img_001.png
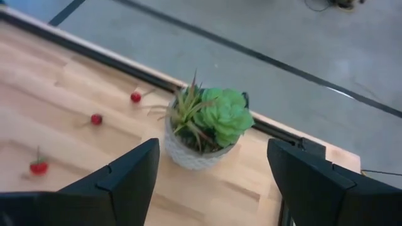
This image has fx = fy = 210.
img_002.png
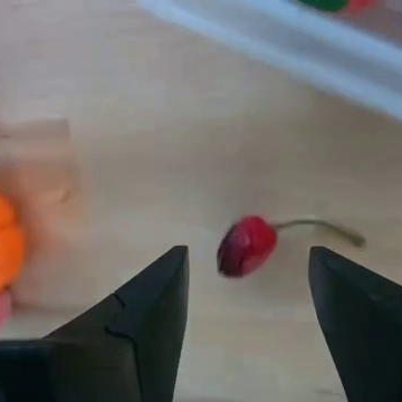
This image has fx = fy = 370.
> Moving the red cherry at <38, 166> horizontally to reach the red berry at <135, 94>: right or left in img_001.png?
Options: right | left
right
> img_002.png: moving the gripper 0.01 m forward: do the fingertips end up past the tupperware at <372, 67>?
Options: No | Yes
No
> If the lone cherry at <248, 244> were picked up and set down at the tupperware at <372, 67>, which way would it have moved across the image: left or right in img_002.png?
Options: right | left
right
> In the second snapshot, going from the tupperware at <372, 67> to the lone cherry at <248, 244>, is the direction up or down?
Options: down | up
down
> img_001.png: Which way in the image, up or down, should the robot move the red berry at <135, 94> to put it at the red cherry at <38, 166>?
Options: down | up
down
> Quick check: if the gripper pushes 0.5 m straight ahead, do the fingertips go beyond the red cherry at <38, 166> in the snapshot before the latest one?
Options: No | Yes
Yes
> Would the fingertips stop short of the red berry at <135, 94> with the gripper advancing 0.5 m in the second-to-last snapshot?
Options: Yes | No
No
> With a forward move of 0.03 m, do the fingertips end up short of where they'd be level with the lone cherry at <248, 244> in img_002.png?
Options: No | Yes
No
